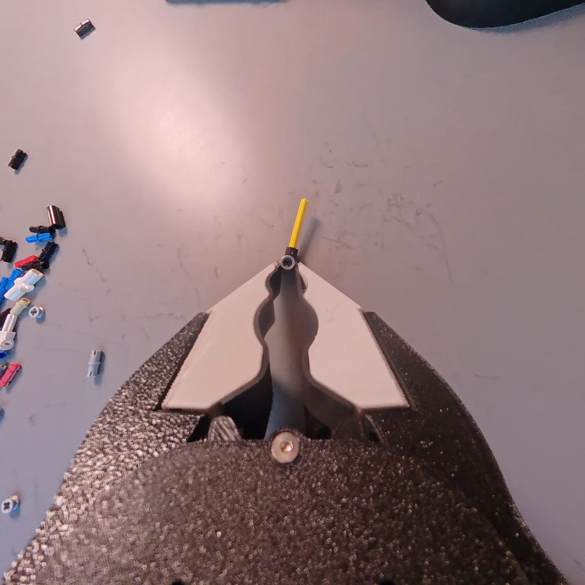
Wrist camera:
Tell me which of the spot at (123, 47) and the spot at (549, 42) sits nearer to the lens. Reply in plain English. Of the spot at (123, 47) and the spot at (549, 42), the lower depth value goes to the spot at (549, 42).
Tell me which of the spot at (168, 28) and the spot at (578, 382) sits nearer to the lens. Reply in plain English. Of the spot at (168, 28) and the spot at (578, 382), the lower depth value goes to the spot at (578, 382).
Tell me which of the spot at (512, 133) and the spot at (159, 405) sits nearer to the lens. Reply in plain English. Of the spot at (512, 133) and the spot at (159, 405), the lower depth value goes to the spot at (159, 405).
